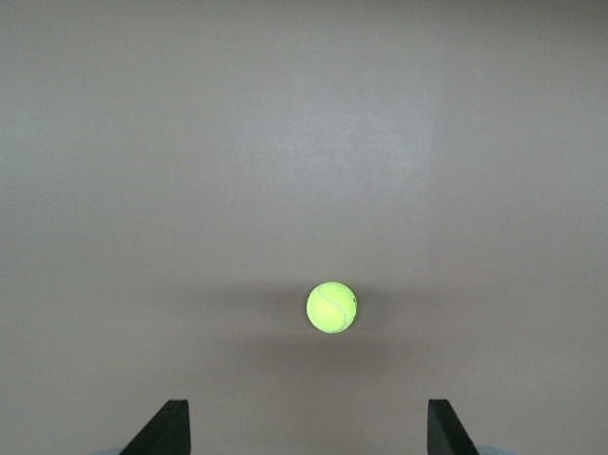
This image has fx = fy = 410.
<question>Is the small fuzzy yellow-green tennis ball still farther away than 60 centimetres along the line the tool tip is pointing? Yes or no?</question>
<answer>No.</answer>
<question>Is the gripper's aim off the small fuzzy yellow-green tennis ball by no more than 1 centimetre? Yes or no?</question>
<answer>No.</answer>
